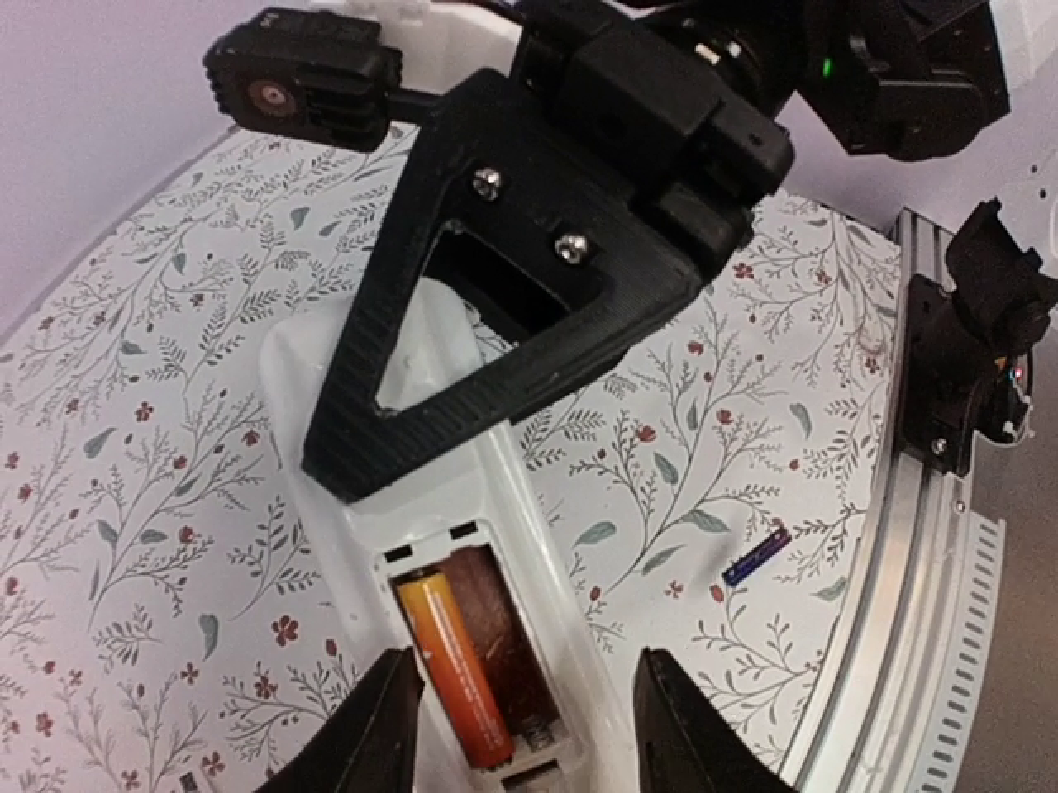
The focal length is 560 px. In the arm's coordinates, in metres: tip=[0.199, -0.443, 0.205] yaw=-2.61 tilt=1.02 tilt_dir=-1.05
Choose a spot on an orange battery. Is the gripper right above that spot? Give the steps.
Orange battery: at (453, 664)
Where the gripper would land: (524, 683)
Error right in the image: about -0.014 m
Error up in the image: about 0.002 m
Image right, in the arm's axes = (cos(yaw), sin(yaw)) = (cos(-2.61), sin(-2.61)) = (-0.862, -0.507)
Image up, in the arm's axes = (-sin(yaw), cos(yaw)) = (0.507, -0.862)
Move = error right * image right + error up * image up = -0.014 * (-0.862, -0.507) + 0.002 * (0.507, -0.862) = (0.013, 0.005) m
New position = tip + move = (0.199, -0.443) + (0.013, 0.005) = (0.212, -0.438) m
Length of the move = sqrt(0.013^2 + 0.005^2) = 0.014 m
Lined up (within 0.02 m)? 0.014 < 0.02, so yes
